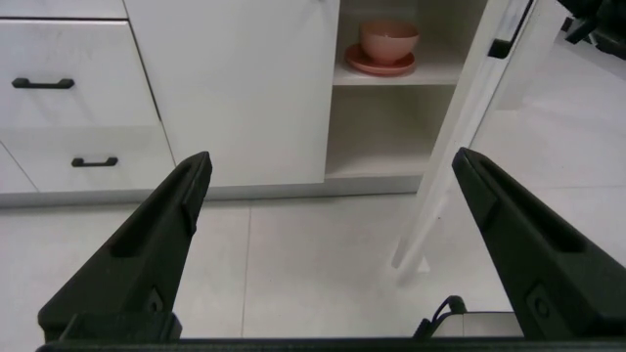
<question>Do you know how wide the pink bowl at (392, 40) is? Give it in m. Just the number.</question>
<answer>0.127</answer>
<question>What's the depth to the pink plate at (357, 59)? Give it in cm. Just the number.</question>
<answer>76.8</answer>
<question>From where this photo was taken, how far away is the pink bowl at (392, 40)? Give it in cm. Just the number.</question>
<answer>72.0</answer>
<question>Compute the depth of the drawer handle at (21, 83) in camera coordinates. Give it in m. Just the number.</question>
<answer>0.628</answer>
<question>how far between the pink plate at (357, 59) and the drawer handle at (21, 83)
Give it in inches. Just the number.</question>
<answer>27.6</answer>
